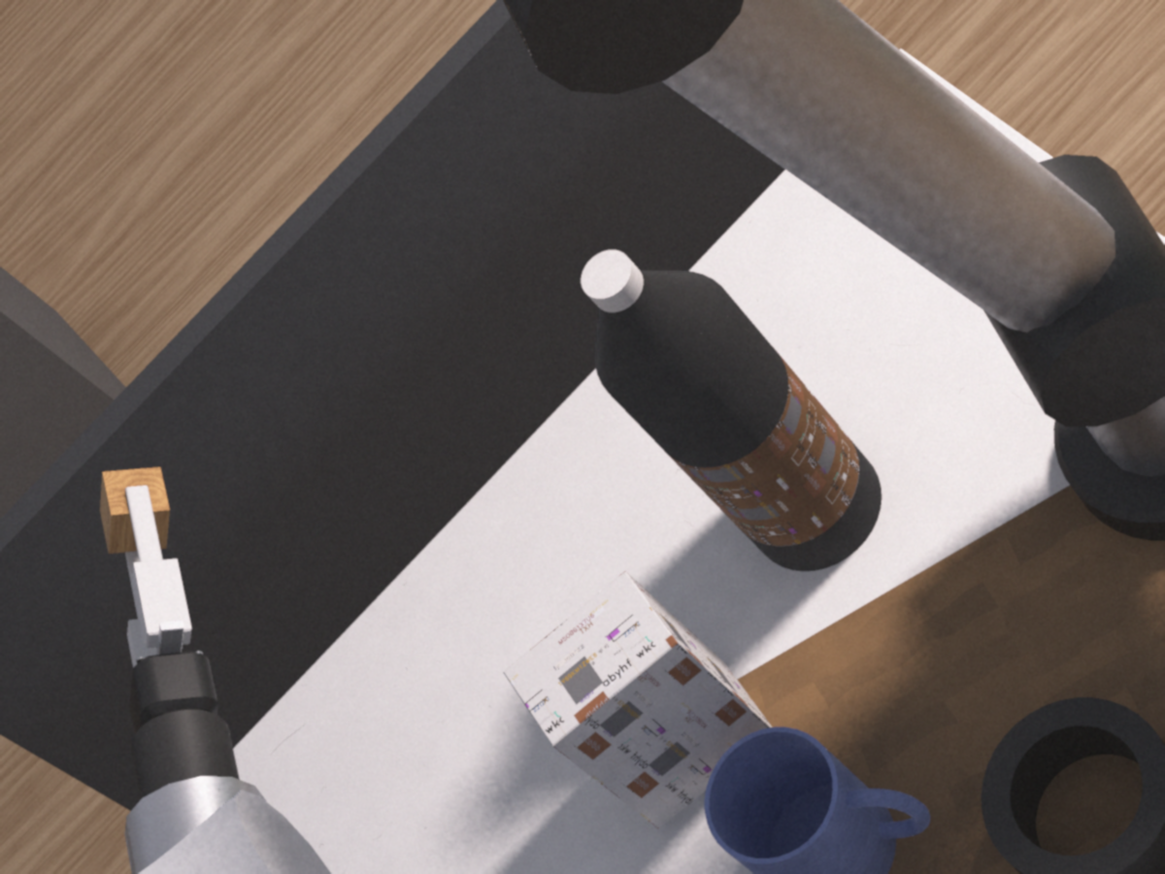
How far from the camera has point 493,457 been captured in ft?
7.035

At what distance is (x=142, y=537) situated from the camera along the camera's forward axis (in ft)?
5.401

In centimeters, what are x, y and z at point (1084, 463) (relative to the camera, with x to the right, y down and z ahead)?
(29.6, 1.6, 172.9)

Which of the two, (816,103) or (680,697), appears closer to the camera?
(816,103)

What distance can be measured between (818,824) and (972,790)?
0.311 feet

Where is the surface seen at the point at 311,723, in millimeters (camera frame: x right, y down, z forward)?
(-179, 189, 1937)

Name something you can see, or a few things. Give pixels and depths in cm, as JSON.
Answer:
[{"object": "box", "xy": [635, 699], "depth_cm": 168.0}, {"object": "block", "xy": [120, 513], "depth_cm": 166.1}]

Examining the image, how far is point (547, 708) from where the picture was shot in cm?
168.1

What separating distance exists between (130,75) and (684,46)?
2147 millimetres

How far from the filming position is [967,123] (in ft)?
4.692

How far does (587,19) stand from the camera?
4.002 ft

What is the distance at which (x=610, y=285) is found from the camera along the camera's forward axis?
1.586 m

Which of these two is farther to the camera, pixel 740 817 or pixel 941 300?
pixel 941 300

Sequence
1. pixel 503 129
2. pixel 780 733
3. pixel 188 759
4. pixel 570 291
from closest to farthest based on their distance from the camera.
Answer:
pixel 188 759 → pixel 780 733 → pixel 503 129 → pixel 570 291

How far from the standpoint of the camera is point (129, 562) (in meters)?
1.684

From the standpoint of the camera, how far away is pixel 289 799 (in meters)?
1.918

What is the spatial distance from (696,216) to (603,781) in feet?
1.806

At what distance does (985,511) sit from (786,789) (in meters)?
0.211
